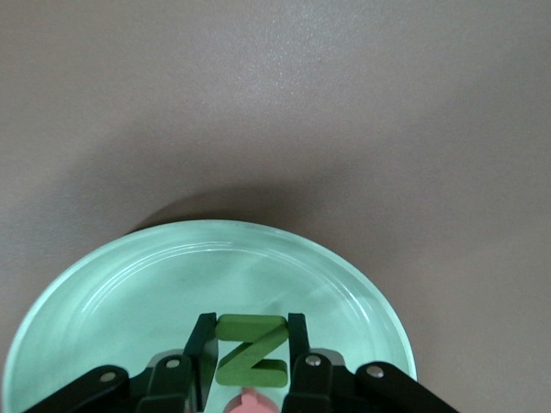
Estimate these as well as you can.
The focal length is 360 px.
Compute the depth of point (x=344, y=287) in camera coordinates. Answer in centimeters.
17.5
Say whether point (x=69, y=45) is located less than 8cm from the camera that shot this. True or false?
False
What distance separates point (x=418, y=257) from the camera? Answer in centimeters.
18.5
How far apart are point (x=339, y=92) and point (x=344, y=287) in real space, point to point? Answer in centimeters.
9.4
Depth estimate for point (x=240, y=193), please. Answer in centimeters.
17.2
